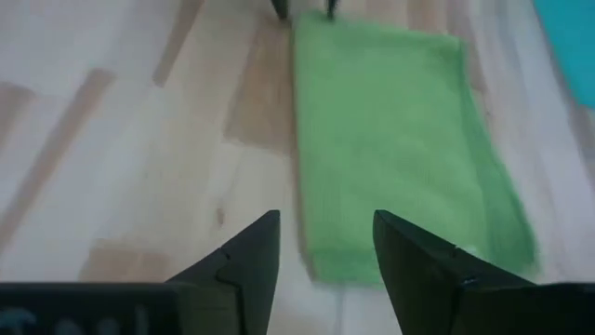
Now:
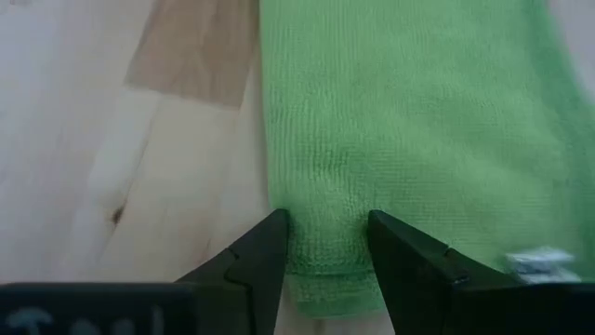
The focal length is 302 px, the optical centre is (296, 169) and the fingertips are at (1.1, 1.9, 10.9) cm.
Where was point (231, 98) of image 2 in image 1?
[282, 147]
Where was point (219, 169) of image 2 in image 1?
[276, 193]
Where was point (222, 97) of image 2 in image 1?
[278, 147]
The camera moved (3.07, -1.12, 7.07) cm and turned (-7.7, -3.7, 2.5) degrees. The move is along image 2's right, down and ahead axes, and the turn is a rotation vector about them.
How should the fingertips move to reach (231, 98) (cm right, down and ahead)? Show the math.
In image 1: (282, 147)
Lens distortion: small
With the camera's turn undone = (282, 147) rotated by (7.7, 3.7, -2.5) degrees = (300, 106)
Parallax in x = 300 - 231 = 69 px
Pixels from centre = 300 - 296 = 4 px
Depth = (focal length · move right - pixels from centre · move ahead) / parallax = (302 · 3.07 - 4 · 7.07) / 69 = (927.14 - 28.28) / 69 = 898.86 / 69 = 13.0 cm
Right of the camera = (x - centre x) · depth / focal length = (231 - 296) · 13.0 / 302 = -2.8 cm
Down from the camera = (y - centre y) · depth / focal length = (98 - 169) · 13.0 / 302 = -3.1 cm
From the fingertips = (right, down, depth) - fingertips = (-2.8, -3.1, 13.0) - (1.1, 1.9, 10.9) = (-3.9, -5.0, 2.1) cm
Would closing now pinch that exact spot? no
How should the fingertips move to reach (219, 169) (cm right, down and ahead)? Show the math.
In image 1: (276, 193)
Lens distortion: small
With the camera's turn undone = (276, 193) rotated by (7.7, 3.7, -2.5) degrees = (296, 153)
Parallax in x = 296 - 219 = 77 px
Pixels from centre = 296 - 296 = 0 px
Depth = (focal length · move right - pixels from centre · move ahead) / parallax = (302 · 3.07 - 0 · 7.07) / 77 = (927.14 - 0) / 77 = 927.14 / 77 = 12.0 cm
Right of the camera = (x - centre x) · depth / focal length = (219 - 296) · 12.0 / 302 = -3.1 cm
Down from the camera = (y - centre y) · depth / focal length = (169 - 169) · 12.0 / 302 = 0.0 cm
From the fingertips = (right, down, depth) - fingertips = (-3.1, 0.0, 12.0) - (1.1, 1.9, 10.9) = (-4.2, -1.9, 1.1) cm
Would closing now pinch that exact spot? no
